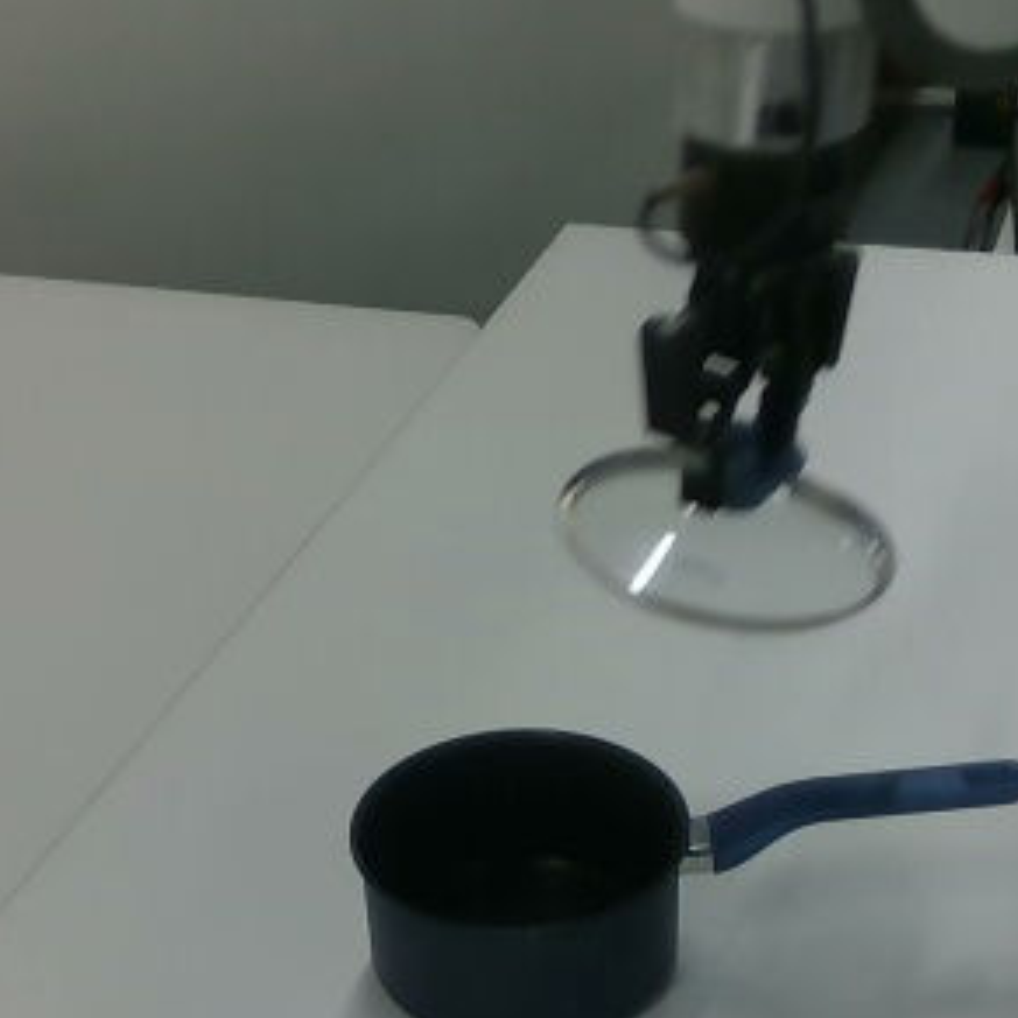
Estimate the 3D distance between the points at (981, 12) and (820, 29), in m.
0.12
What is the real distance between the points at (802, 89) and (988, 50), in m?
0.12
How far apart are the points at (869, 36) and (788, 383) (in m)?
0.18
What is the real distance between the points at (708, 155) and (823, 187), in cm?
5.3
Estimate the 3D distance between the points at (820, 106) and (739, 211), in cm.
5.6
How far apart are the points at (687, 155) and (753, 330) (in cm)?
8.4
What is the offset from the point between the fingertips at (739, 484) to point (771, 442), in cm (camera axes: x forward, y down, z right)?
1.1, -2.3, 1.7
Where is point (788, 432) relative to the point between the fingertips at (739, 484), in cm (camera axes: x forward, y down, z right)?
0.0, -2.6, 2.4
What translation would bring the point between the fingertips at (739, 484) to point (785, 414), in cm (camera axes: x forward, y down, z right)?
-0.3, -3.4, 2.2
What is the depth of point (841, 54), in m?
0.89
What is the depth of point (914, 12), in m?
0.79
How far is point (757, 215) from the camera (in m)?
0.93
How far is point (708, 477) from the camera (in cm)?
101.4
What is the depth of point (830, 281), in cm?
102.3
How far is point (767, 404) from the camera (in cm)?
105.2
